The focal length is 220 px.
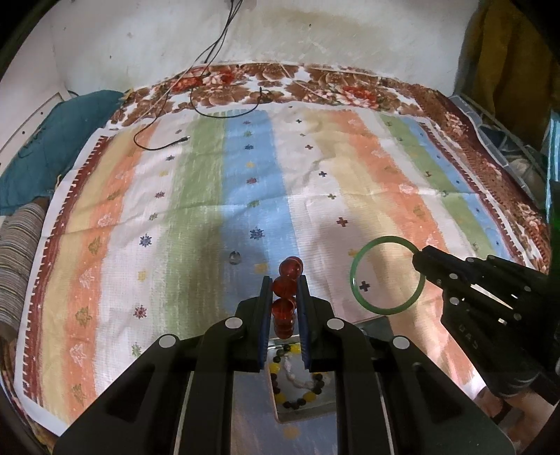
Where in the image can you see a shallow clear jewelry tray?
[303, 395]

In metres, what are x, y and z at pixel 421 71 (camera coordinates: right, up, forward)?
(0.713, 0.824, 0.701)

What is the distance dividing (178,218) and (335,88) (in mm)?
737

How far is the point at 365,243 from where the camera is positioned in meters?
0.334

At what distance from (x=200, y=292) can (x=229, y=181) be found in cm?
21.9

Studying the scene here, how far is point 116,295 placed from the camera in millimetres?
247

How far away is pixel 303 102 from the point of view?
0.626 m

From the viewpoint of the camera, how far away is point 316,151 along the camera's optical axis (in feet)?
1.547

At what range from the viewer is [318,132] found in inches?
20.47

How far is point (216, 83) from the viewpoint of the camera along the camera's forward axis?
0.663 m

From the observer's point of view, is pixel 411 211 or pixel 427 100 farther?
pixel 427 100

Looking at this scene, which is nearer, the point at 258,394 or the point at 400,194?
the point at 258,394

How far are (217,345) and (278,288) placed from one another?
5.8cm

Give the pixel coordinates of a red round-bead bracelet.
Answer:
[285,293]

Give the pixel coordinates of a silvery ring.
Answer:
(234, 258)

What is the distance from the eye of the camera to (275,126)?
522mm

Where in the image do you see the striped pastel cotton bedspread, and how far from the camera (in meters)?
[210, 210], 0.354 meters

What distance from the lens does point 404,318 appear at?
0.865 ft

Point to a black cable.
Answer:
(183, 139)

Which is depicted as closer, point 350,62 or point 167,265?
point 167,265

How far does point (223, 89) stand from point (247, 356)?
0.831m

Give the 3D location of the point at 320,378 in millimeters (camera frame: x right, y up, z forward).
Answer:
(44, -179, 214)
